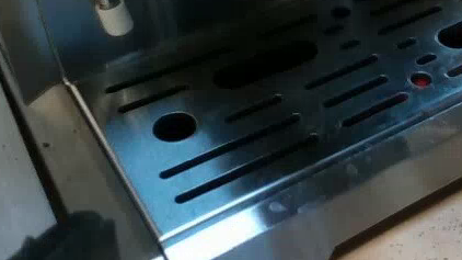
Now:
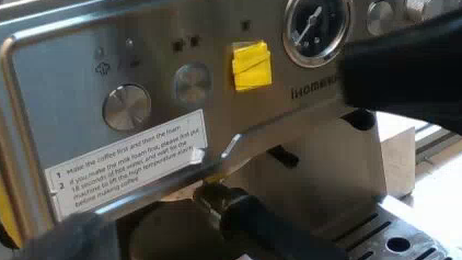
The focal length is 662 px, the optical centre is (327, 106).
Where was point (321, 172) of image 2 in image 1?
out of view
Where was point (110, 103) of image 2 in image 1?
out of view
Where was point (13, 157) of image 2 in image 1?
out of view
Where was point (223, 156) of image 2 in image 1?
out of view
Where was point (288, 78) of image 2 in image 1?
out of view
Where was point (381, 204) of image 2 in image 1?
out of view
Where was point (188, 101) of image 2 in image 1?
out of view
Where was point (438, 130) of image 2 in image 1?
out of view
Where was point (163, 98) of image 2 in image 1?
out of view
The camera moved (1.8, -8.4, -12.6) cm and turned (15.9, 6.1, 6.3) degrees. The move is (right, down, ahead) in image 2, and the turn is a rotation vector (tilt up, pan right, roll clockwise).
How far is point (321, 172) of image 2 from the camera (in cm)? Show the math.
In image 1: out of view, so can't triangulate
Estimated depth ≈ 52.3 cm
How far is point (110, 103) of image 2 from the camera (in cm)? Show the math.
In image 1: out of view, so can't triangulate
Estimated depth ≈ 26.1 cm
